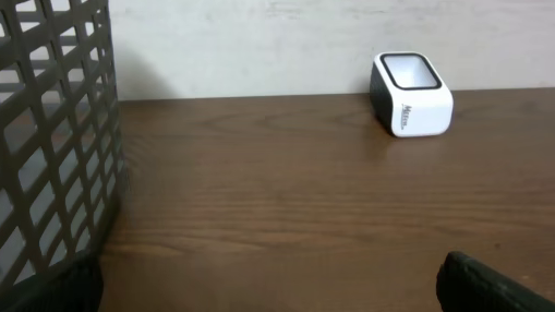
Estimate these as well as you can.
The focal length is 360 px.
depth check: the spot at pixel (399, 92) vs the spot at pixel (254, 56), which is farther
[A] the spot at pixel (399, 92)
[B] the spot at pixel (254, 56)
[B]
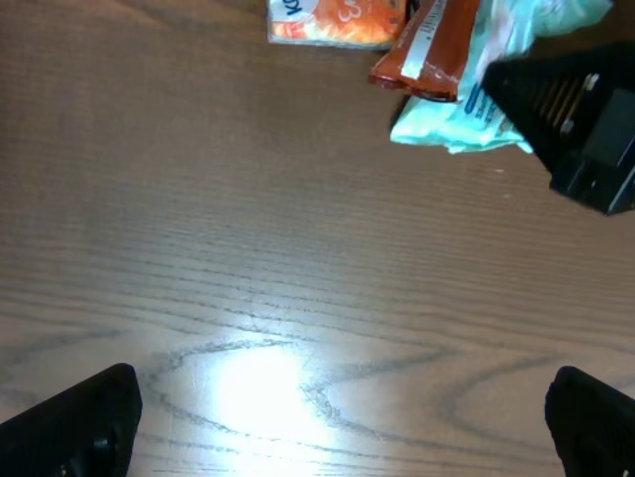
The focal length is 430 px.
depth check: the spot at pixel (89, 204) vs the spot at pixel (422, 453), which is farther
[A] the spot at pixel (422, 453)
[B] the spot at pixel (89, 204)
[A]
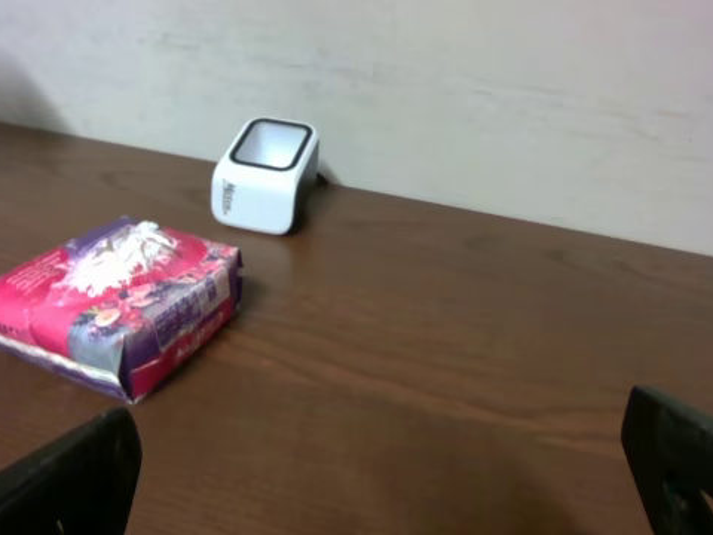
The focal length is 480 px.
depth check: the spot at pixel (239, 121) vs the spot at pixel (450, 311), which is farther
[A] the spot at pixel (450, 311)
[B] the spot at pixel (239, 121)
[B]
